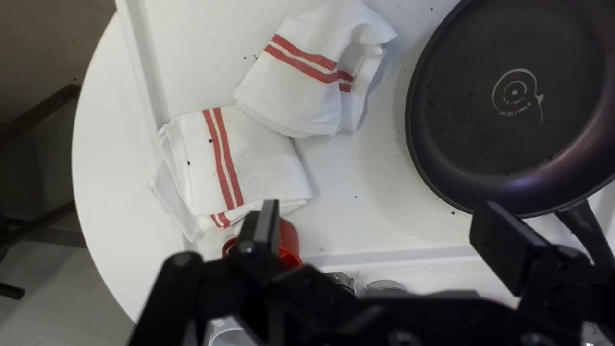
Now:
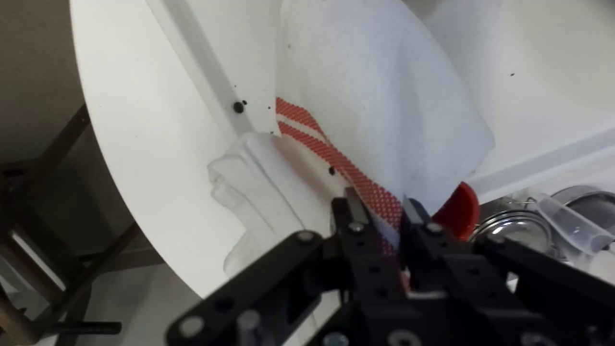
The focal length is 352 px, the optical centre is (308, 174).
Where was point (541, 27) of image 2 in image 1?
[375, 175]
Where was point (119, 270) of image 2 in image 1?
[39, 242]
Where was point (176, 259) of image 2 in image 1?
[96, 249]
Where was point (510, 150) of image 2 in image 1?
[349, 243]
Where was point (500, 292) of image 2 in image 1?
on the gripper
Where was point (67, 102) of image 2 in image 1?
[52, 80]
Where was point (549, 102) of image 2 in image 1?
[377, 221]
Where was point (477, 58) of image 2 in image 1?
[335, 181]
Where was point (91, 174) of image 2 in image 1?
[48, 147]
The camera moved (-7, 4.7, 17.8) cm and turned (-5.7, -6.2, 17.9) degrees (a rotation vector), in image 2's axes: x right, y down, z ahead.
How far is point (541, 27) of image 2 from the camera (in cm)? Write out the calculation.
Same point in image 1: (375, 175)
Lens distortion: small
Without the rotation = (375, 175) rotated by (5.7, 6.2, -17.9) degrees = (407, 113)
Disparity in x = 407 - 541 = -134 px
Pixels from centre = 407 - 308 = 99 px
Depth = (focal length · move right - pixels from centre · move ahead) / disparity = (352 · (-7) - 99 · 17.8) / (-134) = (-2464 - 1762.2) / (-134) = -4226.2 / (-134) = 31.5 cm
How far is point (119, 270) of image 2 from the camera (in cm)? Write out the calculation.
Same point in image 1: (39, 242)
Lens distortion: small
Without the rotation = (39, 242) rotated by (5.7, 6.2, -17.9) degrees = (125, 270)
Disparity in x = 125 - 119 = 6 px, too small to triangulate
Depth ≈ 146.4 cm
